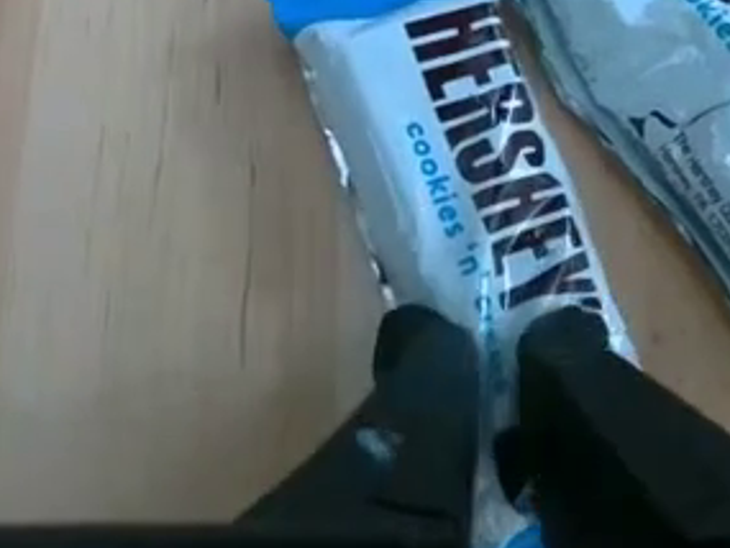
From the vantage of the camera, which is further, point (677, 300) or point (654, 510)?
point (677, 300)

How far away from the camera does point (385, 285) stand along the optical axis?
10.1 centimetres

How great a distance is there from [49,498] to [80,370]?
15 millimetres

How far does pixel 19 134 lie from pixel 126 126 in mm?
13

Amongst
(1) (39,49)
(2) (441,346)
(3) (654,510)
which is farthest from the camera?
(1) (39,49)

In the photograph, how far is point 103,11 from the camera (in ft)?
0.37

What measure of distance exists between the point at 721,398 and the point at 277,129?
0.224 feet

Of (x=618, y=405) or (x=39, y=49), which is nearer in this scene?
(x=618, y=405)

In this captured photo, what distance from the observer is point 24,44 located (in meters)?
0.11

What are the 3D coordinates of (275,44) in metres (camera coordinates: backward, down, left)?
(-0.113, -0.031, 0.012)

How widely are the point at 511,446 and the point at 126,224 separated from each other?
0.06 metres

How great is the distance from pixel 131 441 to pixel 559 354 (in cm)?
5.2

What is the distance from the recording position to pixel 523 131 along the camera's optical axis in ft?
0.32

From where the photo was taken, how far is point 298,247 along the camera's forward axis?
10.8 cm

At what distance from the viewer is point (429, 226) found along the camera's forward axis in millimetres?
96

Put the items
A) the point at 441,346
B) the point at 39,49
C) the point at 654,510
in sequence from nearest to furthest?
1. the point at 654,510
2. the point at 441,346
3. the point at 39,49

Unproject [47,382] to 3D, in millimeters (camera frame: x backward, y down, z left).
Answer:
(-104, 13, 38)

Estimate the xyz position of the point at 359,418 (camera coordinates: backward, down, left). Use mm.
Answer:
(-75, 13, 0)

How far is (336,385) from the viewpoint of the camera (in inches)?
4.14

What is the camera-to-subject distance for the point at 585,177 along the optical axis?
0.366 ft

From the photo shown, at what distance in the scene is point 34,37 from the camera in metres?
0.11
